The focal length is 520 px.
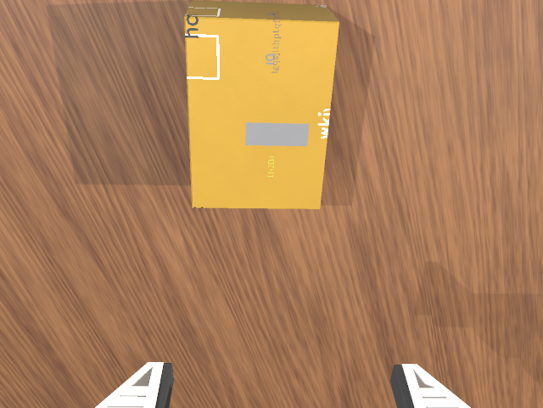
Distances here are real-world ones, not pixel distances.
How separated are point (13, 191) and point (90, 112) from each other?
92 mm

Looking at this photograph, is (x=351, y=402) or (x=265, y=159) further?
(x=351, y=402)

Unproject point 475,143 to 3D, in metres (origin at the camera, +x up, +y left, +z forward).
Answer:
(0.046, -0.156, 0.396)

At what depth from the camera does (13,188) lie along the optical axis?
15.57 inches

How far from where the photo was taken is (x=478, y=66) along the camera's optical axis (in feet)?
1.202

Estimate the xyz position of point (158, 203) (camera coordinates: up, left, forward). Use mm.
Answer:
(0, 89, 409)

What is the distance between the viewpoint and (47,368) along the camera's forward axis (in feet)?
1.614

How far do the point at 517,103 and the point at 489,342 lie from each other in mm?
245

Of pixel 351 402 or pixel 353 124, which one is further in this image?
pixel 351 402

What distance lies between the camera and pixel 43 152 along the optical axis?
382 mm

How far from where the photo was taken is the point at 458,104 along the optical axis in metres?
0.380

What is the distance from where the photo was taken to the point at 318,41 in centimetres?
29.6

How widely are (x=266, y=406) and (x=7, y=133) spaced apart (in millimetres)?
358

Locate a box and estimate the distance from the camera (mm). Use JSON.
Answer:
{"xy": [259, 102], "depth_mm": 313}

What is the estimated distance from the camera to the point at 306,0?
1.110 feet

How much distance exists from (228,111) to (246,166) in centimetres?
3.8

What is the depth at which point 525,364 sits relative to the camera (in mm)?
523

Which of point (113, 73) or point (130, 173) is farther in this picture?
point (130, 173)
